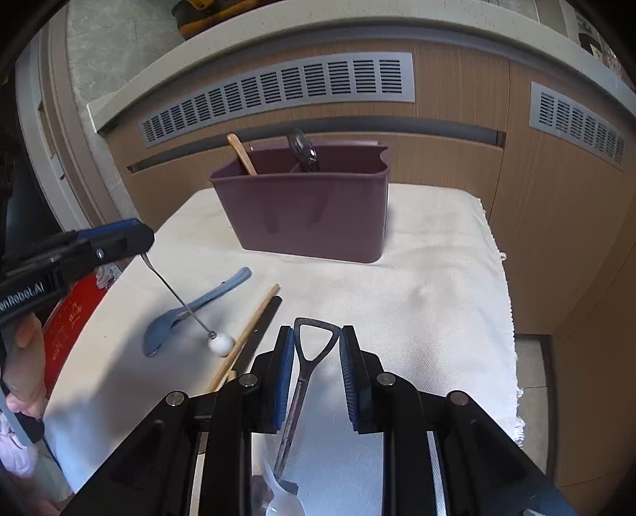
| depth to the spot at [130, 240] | 0.11 m. |
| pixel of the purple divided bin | [310, 214] |
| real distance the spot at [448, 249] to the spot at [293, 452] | 0.25 m. |
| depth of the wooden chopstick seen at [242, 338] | 0.21 m. |
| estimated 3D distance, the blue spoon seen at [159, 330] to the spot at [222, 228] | 0.19 m. |
